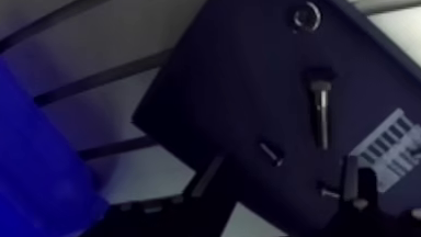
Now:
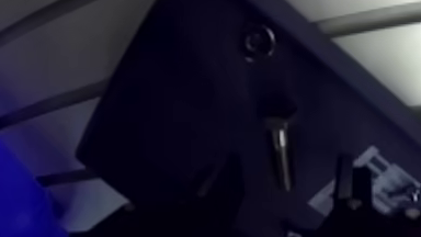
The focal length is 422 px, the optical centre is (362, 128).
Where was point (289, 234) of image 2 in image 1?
[323, 192]
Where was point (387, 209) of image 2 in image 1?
[410, 167]
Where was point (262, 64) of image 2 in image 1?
[307, 36]
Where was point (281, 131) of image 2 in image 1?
[323, 92]
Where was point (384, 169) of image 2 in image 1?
[408, 129]
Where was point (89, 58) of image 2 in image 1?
[144, 33]
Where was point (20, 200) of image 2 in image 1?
[62, 169]
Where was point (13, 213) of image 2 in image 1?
[56, 181]
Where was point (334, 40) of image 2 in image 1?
[369, 17]
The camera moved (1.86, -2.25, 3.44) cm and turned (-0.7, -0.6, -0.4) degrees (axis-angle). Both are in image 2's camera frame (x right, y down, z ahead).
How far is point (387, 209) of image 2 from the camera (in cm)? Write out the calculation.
Same point in image 1: (410, 167)
Lens distortion: small
Corrected for the turn = (410, 167) rotated by (0.7, 0.6, 0.4) degrees = (414, 162)
Parallax in y = 162 - 209 = -47 px
Pixels from centre = 162 - 128 = 34 px
Depth = (focal length · move down - pixels from centre · move ahead) / parallax = (422 · (-2.25) - 34 · 3.44) / (-47) = (-949.5 - 116.96) / (-47) = -1066.46 / (-47) = 22.7 cm
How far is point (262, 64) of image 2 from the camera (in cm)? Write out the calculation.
Same point in image 1: (307, 36)
Lens distortion: small
Corrected for the turn = (307, 36) rotated by (0.7, 0.6, 0.4) degrees = (312, 30)
Parallax in x = 312 - 262 = 50 px
Pixels from centre = 312 - 362 = -50 px
Depth = (focal length · move right - pixels from centre · move ahead) / parallax = (422 · 1.86 - (-50) · 3.44) / 50 = (784.92 - (-172)) / 50 = 956.92 / 50 = 19.1 cm
